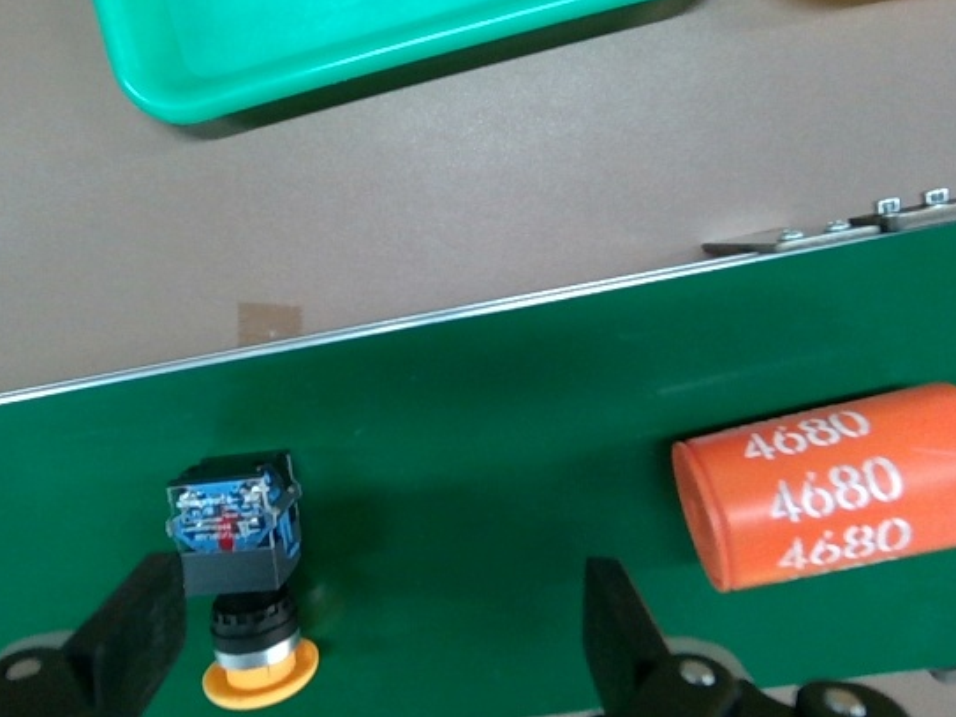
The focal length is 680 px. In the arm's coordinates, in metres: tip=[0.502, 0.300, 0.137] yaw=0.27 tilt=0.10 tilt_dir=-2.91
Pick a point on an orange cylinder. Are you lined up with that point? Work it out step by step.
Orange cylinder: at (867, 481)
Where the gripper would land: (424, 476)
Error right in the image ≈ 0.130 m
Error up in the image ≈ 0.011 m
Image right, in the arm's axes = (cos(yaw), sin(yaw)) = (cos(0.27), sin(0.27)) = (0.964, 0.267)
Image up, in the arm's axes = (-sin(yaw), cos(yaw)) = (-0.267, 0.964)
Move = error right · image right + error up · image up = 0.130 · (0.964, 0.267) + 0.011 · (-0.267, 0.964) = (0.122, 0.045) m
Goal = tip + move = (0.502, 0.300) + (0.122, 0.045) = (0.624, 0.345) m
Length of the move = √(0.122² + 0.045²) = 0.130 m
Lined up (within 0.02 m)? 0.130 ≥ 0.02, so no
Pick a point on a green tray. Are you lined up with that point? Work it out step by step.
Green tray: at (238, 6)
Where the gripper would land: (424, 476)
Error right in the image ≈ -0.083 m
Error up in the image ≈ 0.181 m
Image right, in the arm's axes = (cos(yaw), sin(yaw)) = (cos(0.27), sin(0.27)) = (0.964, 0.267)
Image up, in the arm's axes = (-sin(yaw), cos(yaw)) = (-0.267, 0.964)
Move = error right · image right + error up · image up = -0.083 · (0.964, 0.267) + 0.181 · (-0.267, 0.964) = (-0.128, 0.152) m
Goal = tip + move = (0.502, 0.300) + (-0.128, 0.152) = (0.374, 0.452) m
Length of the move = √((-0.128)² + 0.152²) = 0.199 m
Lined up (within 0.02 m)? 0.199 ≥ 0.02, so no
